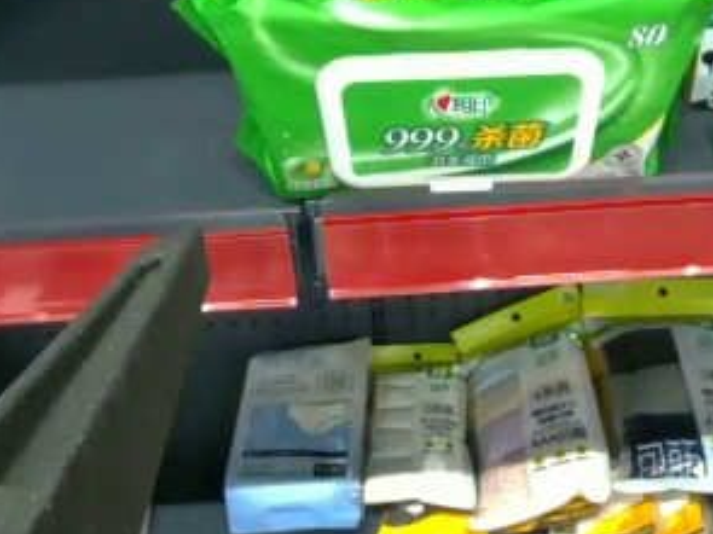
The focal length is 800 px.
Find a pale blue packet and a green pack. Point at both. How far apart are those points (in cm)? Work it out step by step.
Pale blue packet: pixel (296, 450), depth ≈ 72.3 cm
Green pack: pixel (458, 64), depth ≈ 31.1 cm
Gap across the image ≈ 27.5 cm
Depth gap = 72.3 - 31.1 = 41.2 cm
Total distance = √(gap across the image² + depth gap²) = √(27.5² + 41.2²) = 49.5 cm
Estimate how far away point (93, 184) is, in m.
0.409
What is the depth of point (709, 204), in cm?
37.2
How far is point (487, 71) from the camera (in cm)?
31.3
